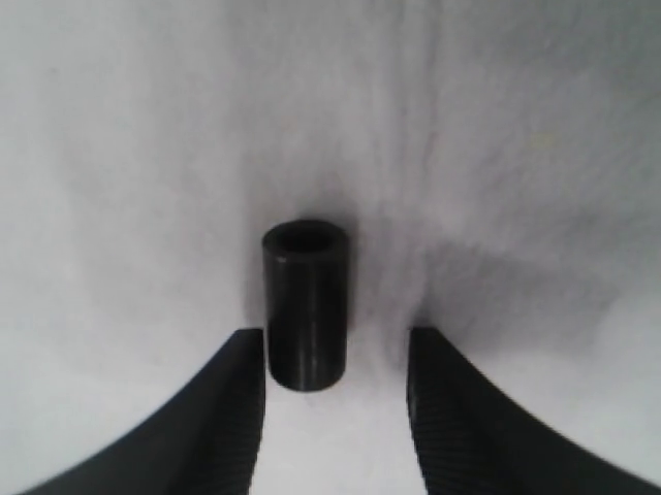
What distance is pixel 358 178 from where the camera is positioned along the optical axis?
0.367 ft

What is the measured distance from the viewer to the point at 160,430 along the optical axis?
0.075m

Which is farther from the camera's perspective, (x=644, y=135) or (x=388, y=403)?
(x=388, y=403)

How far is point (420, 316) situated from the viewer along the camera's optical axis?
0.417 ft

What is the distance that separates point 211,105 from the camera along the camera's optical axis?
0.107 meters

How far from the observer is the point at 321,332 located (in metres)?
0.108

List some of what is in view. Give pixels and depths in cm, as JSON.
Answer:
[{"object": "short black cylindrical sleeve", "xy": [306, 309], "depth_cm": 10.4}, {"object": "white bench", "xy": [124, 155], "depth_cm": 11.4}]

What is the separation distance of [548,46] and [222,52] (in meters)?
0.063

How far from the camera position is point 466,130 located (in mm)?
105

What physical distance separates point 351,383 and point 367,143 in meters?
0.068

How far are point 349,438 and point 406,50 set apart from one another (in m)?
0.109

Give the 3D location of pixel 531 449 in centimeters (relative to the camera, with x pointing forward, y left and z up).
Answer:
(7.0, -2.7, -3.1)

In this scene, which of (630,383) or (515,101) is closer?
(515,101)

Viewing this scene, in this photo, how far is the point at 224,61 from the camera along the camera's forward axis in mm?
103

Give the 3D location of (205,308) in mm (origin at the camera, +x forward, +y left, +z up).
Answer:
(132, 33, -22)

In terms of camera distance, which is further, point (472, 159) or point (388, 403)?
point (388, 403)

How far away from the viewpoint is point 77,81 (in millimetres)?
107
